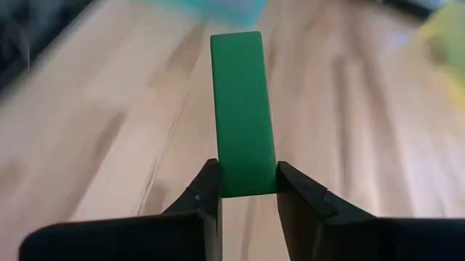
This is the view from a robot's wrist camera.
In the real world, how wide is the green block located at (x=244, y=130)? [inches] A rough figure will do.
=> 1
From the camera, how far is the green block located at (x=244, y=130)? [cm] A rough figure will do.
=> 10
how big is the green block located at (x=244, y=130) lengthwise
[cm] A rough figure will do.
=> 7
